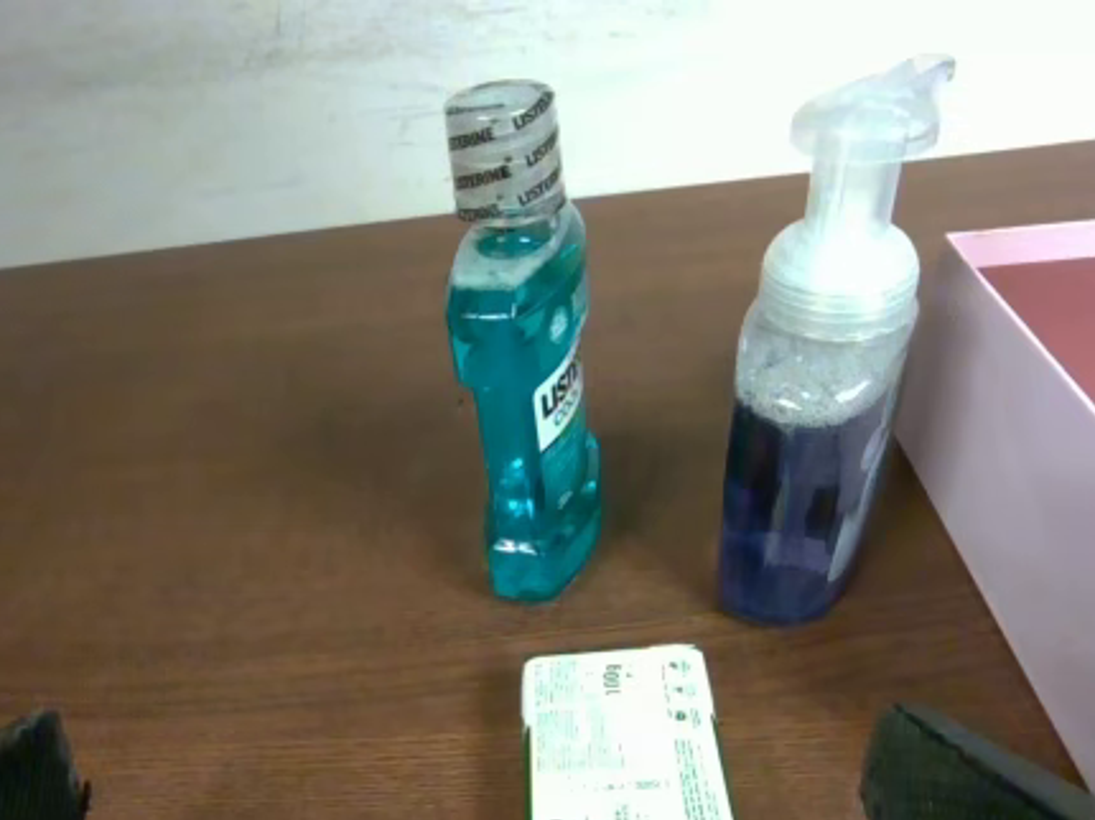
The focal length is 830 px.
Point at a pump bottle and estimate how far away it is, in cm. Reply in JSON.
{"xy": [811, 383], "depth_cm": 23.1}
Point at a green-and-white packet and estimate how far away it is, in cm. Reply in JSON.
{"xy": [630, 790], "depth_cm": 23.1}
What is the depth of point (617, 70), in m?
0.52
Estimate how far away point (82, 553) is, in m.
0.37
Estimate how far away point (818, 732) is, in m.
0.26
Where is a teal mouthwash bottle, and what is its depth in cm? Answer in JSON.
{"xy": [528, 383], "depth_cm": 25.3}
